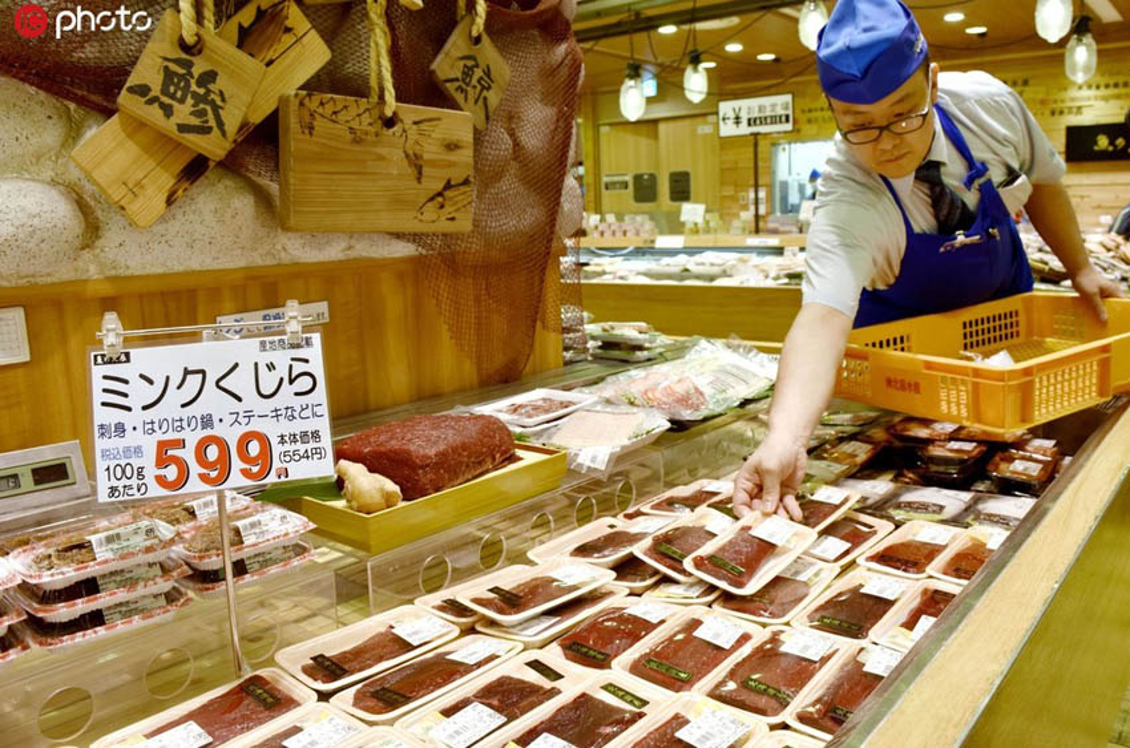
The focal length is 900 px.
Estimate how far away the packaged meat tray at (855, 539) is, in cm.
181.0
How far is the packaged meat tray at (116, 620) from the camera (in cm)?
132.3
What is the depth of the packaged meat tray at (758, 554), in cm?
167.5
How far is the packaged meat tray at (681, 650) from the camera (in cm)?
141.2
